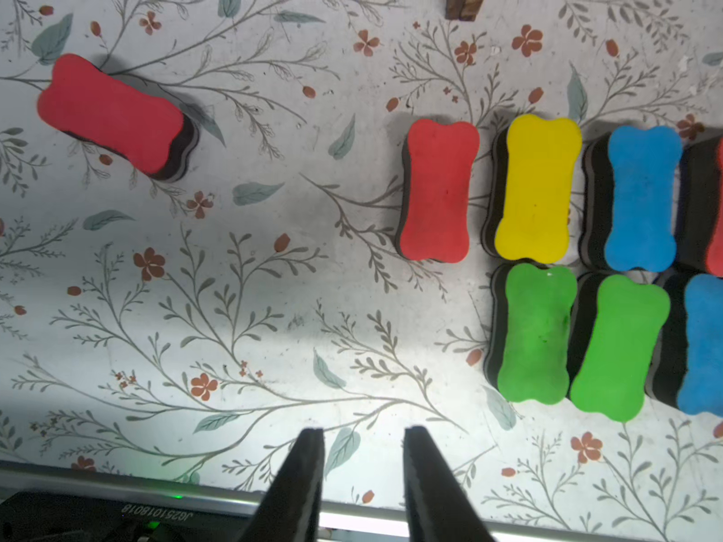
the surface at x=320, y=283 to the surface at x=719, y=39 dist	25.9 centimetres.
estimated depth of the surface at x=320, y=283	18.2 centimetres.
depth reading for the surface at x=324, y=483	18.8 centimetres.
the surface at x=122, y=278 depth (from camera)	18.4 centimetres.
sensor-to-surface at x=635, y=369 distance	16.4 centimetres.
